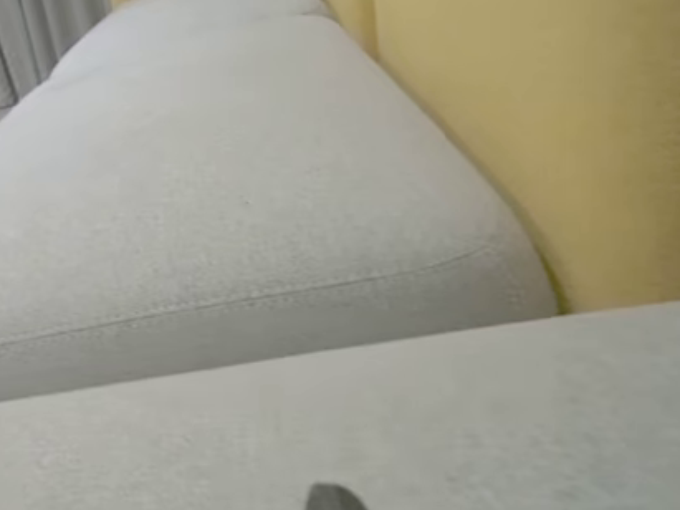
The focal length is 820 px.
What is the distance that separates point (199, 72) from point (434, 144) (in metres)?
0.451

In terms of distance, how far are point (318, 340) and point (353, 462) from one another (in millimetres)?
256

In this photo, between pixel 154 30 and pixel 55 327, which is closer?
pixel 55 327

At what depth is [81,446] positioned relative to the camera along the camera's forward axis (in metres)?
0.298

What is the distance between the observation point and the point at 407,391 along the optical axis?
0.310m

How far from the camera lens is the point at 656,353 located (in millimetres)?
323

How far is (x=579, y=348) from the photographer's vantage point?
1.091 ft

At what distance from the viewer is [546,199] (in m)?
0.611

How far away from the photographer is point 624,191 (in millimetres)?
518

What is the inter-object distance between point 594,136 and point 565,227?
0.218 ft

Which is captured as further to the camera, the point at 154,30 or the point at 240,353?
the point at 154,30

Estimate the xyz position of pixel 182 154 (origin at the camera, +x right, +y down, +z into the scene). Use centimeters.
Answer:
(-13.4, -8.6, 72.5)

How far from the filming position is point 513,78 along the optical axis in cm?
67.3

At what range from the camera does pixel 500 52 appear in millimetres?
707

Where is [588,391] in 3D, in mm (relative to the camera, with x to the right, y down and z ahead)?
(82, 47, 299)

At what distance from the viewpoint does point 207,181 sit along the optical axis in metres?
0.649

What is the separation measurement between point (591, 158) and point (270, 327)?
20.5 centimetres

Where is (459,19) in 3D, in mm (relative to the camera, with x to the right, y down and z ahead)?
(98, -204, 844)

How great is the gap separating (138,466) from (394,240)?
304mm

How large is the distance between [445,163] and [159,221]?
0.725 feet
